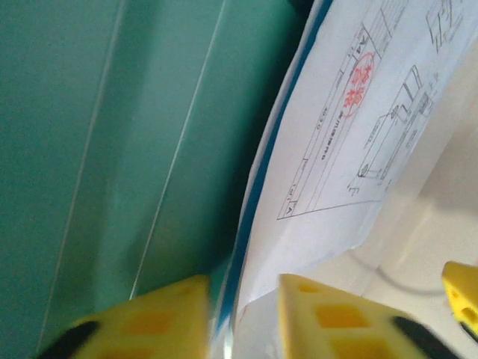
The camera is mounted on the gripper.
Suppose the picture is shown in a mirror. Does the like red stamp at (358, 84) then appear on the left?
Answer:
Yes
For a narrow frame that holds only half the photo, left or right, which half should go in so the like red stamp at (358, 84) is excluded?
Answer:
Left
